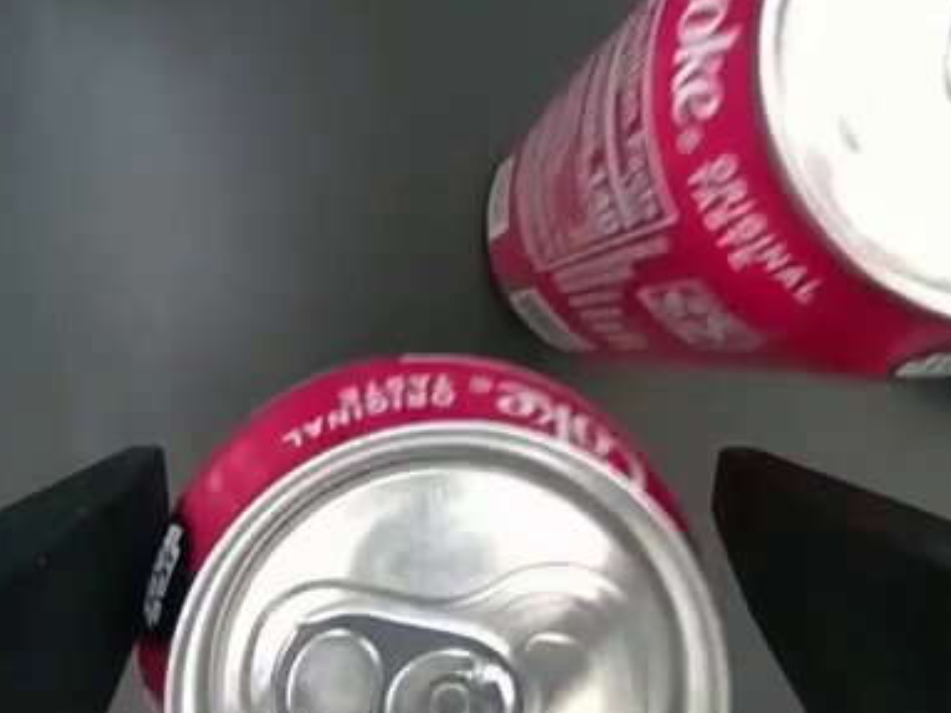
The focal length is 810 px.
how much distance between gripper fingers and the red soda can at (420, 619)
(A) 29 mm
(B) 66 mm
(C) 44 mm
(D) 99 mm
C
